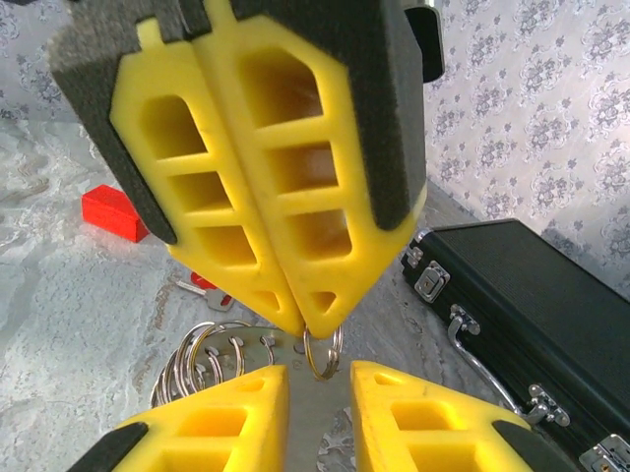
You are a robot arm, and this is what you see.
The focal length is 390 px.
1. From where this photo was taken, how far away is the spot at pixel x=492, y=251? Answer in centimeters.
42.2 centimeters
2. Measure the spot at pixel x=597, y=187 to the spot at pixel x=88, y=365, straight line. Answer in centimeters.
61.2 centimeters
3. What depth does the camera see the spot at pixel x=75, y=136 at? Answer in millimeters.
487 millimeters
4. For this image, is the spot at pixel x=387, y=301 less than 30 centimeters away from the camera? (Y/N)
N
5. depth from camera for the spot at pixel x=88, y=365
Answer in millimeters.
262 millimeters
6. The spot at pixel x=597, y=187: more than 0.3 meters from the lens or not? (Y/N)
Y
